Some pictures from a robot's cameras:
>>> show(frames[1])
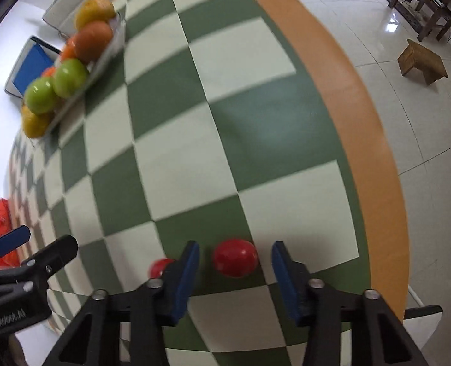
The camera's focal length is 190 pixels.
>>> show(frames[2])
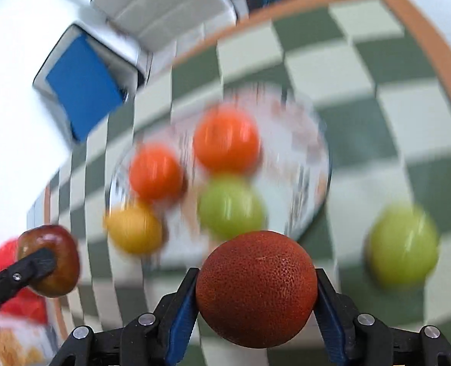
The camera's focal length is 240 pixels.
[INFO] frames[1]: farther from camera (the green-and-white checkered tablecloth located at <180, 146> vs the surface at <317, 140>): green-and-white checkered tablecloth located at <180, 146>
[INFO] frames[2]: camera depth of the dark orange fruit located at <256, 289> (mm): 81
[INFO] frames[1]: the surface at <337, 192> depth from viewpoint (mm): 121
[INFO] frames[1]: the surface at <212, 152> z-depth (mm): 147
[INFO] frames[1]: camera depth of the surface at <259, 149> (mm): 137
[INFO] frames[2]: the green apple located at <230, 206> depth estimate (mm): 166
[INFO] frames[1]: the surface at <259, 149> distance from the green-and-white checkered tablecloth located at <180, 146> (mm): 65
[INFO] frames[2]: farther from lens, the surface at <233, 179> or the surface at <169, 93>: surface at <169, 93>
